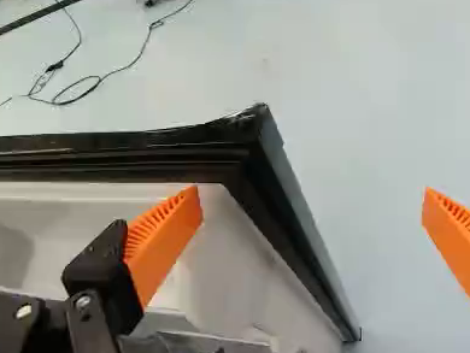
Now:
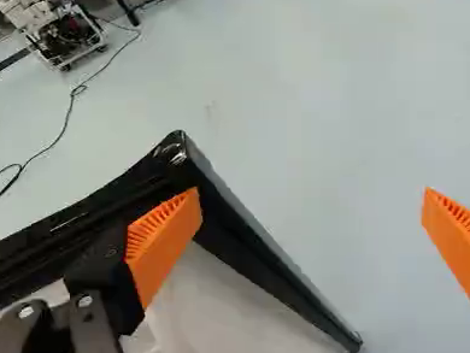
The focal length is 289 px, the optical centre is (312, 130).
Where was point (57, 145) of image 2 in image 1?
[132, 67]
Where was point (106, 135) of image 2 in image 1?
[174, 67]
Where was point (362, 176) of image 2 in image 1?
[392, 149]
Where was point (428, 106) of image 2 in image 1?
out of view
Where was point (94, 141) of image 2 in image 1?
[163, 70]
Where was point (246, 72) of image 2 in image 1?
[306, 36]
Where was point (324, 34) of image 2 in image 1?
[390, 13]
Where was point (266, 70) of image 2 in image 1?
[325, 37]
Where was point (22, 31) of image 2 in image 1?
out of view
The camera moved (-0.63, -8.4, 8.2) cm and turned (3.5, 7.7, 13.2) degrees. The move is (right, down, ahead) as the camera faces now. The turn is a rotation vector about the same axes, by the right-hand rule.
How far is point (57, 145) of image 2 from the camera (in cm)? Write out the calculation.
In image 1: (132, 67)
Lens distortion: small
With the camera's turn undone = (132, 67) rotated by (-3.5, -7.7, -13.2) degrees = (66, 131)
Shift in y = 131 − 145 = -14 px
Pixels from centre = 131 − 130 = 1 px
Depth = (focal length × move down − pixels from centre × move ahead) ÷ shift = (289 × (-8.4) − 1 × 8.2) ÷ (-14) = (-2427.6 − 8.2) ÷ (-14) = -2435.8 ÷ (-14) = 174.0 cm
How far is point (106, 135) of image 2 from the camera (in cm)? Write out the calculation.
In image 1: (174, 67)
Lens distortion: small
With the camera's turn undone = (174, 67) rotated by (-3.5, -7.7, -13.2) degrees = (115, 121)
Shift in y = 121 − 135 = -14 px
Pixels from centre = 121 − 130 = -9 px
Depth = (focal length × move down − pixels from centre × move ahead) ÷ shift = (289 × (-8.4) − (-9) × 8.2) ÷ (-14) = (-2427.6 − (-73.8)) ÷ (-14) = -2353.8 ÷ (-14) = 168.1 cm
